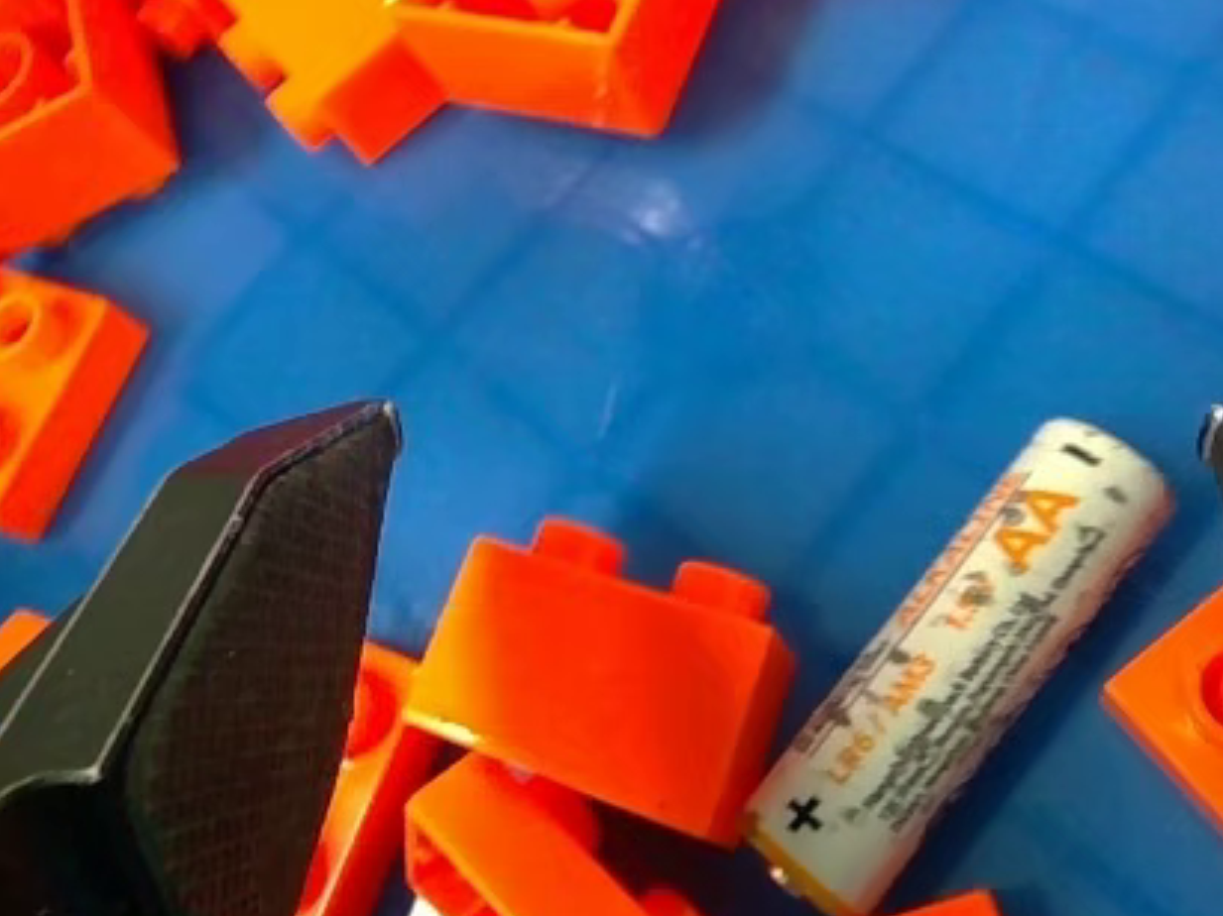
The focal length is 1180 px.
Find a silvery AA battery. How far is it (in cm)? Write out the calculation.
Position in the image: (1019, 581)
Edge pixels: (788, 884), (1120, 445)
Span in the image = sqrt((1120 - 788)^2 + (884 - 445)^2) = 550 px
True span ≈ 4.7 cm
Distance from the camera = focal length * true span / span in the image = 1180 * 4.7 / 550 = 10.1 cm
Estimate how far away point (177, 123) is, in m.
0.164
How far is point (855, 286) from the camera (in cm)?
12.8
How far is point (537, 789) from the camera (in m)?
0.103
